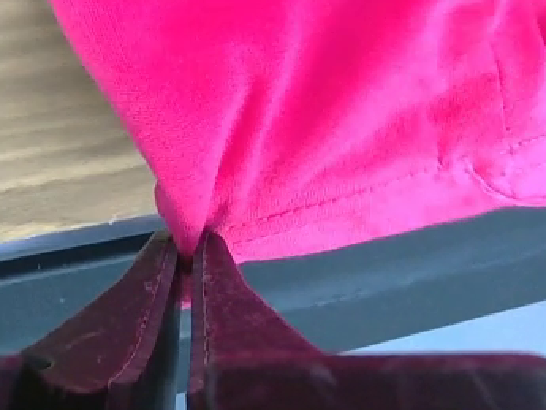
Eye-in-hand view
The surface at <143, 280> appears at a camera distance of 10.7 centimetres.
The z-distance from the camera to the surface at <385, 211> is 16.4 centimetres.
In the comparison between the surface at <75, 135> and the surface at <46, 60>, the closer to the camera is the surface at <46, 60>.
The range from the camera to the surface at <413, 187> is 16.1 centimetres.
